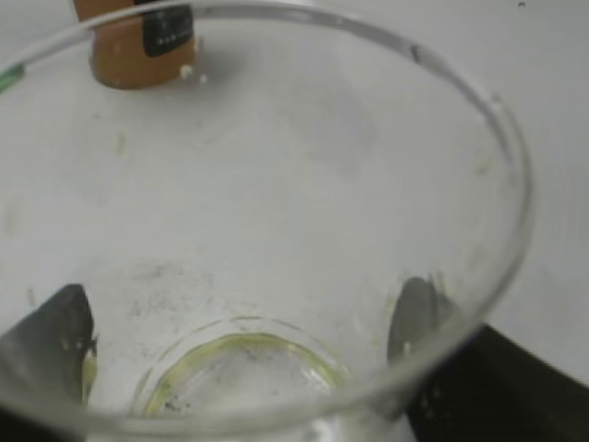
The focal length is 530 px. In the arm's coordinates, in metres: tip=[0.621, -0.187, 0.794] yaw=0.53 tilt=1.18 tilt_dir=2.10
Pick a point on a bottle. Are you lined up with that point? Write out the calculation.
Bottle: pixel (142, 51)
Where the gripper would land if lowered straight down: (244, 376)
Offset right in the image ≈ -0.040 m
Offset up in the image ≈ 0.138 m
Image right, in the arm's axes = (cos(yaw), sin(yaw)) = (cos(0.53), sin(0.53)) = (0.863, 0.506)
Image up, in the arm's axes = (-sin(yaw), cos(yaw)) = (-0.506, 0.863)
Move = offset right × image right + offset up × image up = -0.040 × (0.863, 0.506) + 0.138 × (-0.506, 0.863) = (-0.104, 0.099) m
New position = tip + move = (0.621, -0.187) + (-0.104, 0.099) = (0.517, -0.088) m
Distance to move = √((-0.104)² + 0.099²) = 0.144 m
Lined up (within 0.02 m)? 0.144 ≥ 0.02, so no
